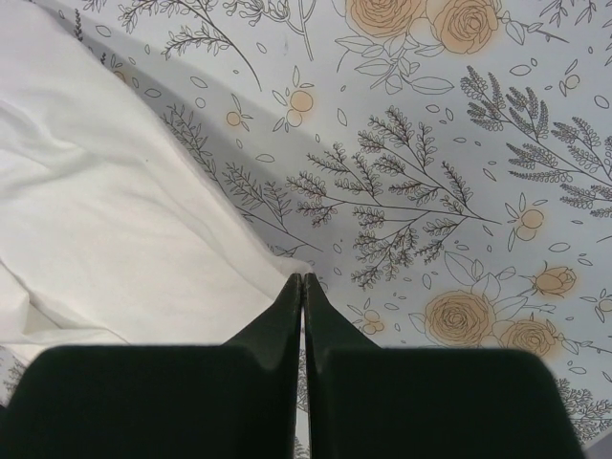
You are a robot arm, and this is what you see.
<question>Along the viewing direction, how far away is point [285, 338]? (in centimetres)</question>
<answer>8.3 centimetres or so.</answer>
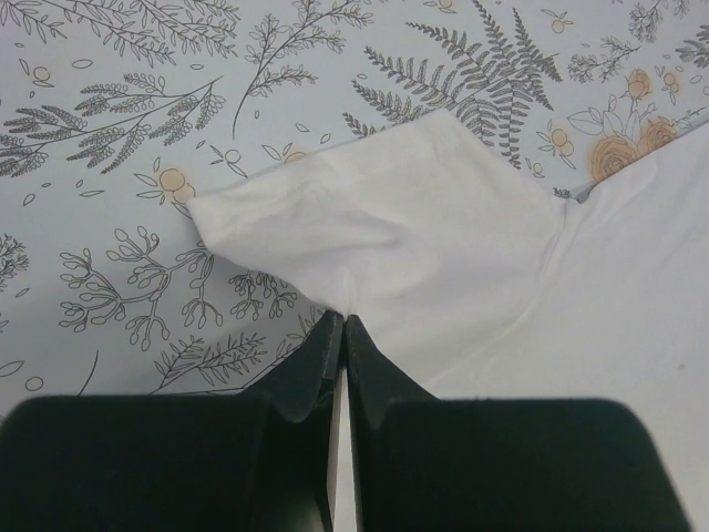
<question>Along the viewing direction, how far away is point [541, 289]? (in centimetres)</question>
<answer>24.2 centimetres or so.</answer>
